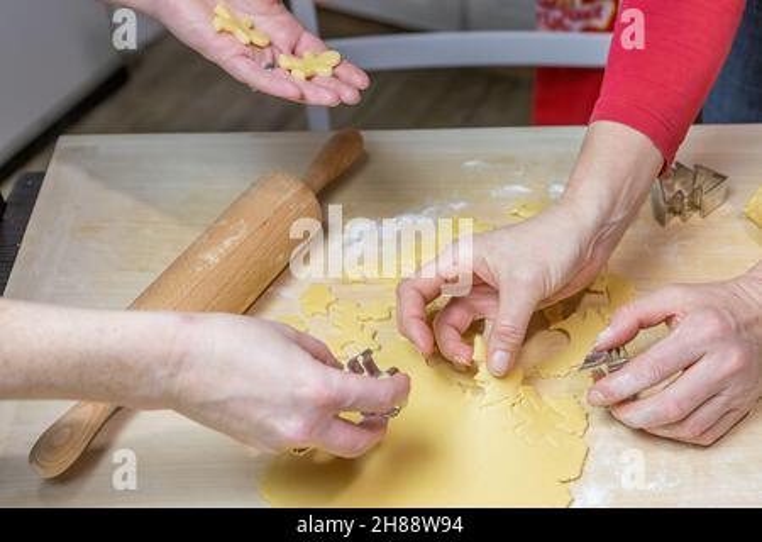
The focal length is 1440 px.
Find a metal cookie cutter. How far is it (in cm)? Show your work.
Pixel: (371, 371)
Endpoints: (303, 454), (378, 368)
Size in the image = √((378 − 303)² + (454 − 368)²) = 114 px
Real size ≈ 7.7 cm
Depth = focal length × real size / size in the image = 1440 × 7.7 / 114 = 97.3 cm
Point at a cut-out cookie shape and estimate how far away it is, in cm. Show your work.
Pixel: (495, 383)
Endpoints: (474, 337), (512, 403)
Size in the image = √((512 − 474)² + (403 − 337)²) = 76 px
Real size ≈ 5.2 cm
Depth = focal length × real size / size in the image = 1440 × 5.2 / 76 = 98.5 cm
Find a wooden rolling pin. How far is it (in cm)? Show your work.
Pixel: (215, 276)
Endpoints: (33, 466), (354, 131)
Size in the image = √((354 − 33)² + (466 − 131)²) = 464 px
Real size ≈ 33.8 cm
Depth = focal length × real size / size in the image = 1440 × 33.8 / 464 = 104.9 cm
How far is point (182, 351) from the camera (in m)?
0.859
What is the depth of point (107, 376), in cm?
86.5
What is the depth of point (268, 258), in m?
1.064
